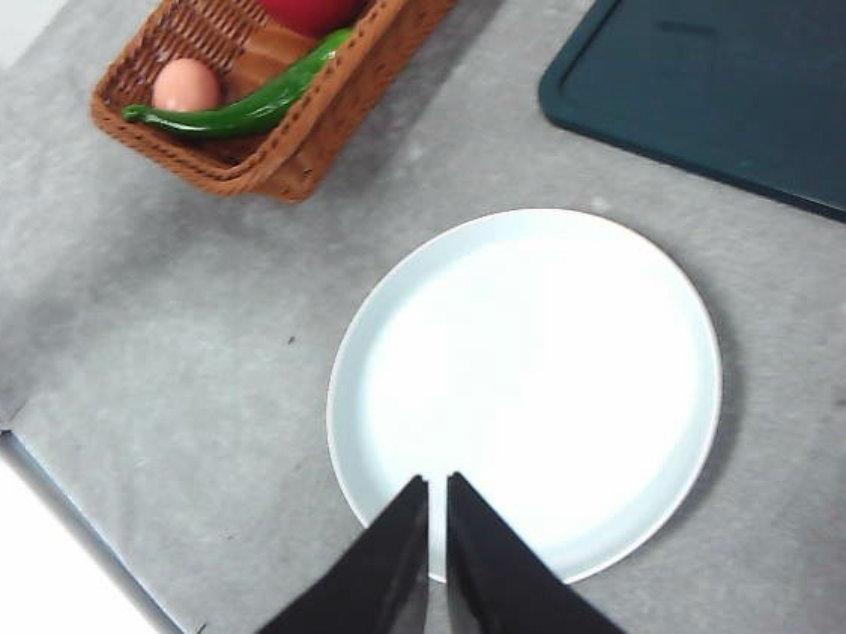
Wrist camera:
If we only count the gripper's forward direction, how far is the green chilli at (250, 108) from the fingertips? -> About 13.8 inches.
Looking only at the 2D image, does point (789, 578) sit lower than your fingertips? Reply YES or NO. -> YES.
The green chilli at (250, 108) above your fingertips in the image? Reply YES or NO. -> YES.
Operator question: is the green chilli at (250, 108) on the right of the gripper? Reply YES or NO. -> NO.
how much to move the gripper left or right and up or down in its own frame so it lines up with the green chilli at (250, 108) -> 4.6 inches left / 2.0 inches up.
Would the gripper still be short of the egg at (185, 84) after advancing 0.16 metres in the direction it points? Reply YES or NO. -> YES.
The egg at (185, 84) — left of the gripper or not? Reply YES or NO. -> YES.
